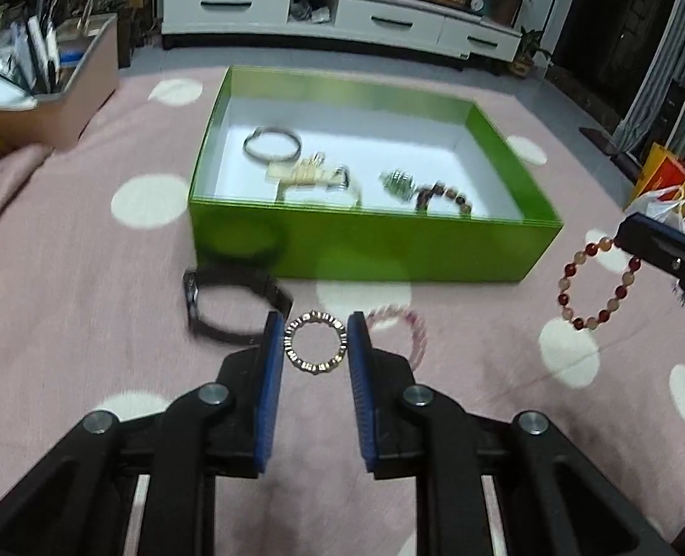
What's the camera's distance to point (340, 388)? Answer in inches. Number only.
9.2
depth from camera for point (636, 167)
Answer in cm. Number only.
159.4
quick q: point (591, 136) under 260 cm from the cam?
Yes.
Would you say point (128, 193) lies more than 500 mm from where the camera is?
No.
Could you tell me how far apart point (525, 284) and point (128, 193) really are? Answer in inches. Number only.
14.4
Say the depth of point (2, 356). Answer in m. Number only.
0.176
